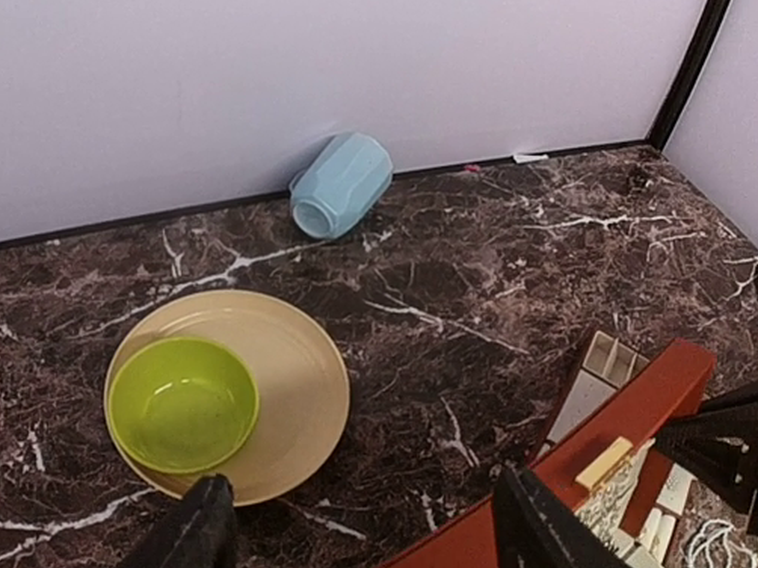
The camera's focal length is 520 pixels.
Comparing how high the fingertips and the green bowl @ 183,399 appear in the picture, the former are lower.
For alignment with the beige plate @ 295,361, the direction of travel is left.
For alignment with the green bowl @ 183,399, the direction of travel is left.
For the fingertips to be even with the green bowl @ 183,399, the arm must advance 23.0 centimeters.
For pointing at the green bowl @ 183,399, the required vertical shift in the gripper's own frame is down.
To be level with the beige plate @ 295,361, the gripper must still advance 28.7 centimeters.
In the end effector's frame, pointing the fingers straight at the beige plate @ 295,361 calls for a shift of 5.5 centimeters to the left and 19.8 centimeters down.
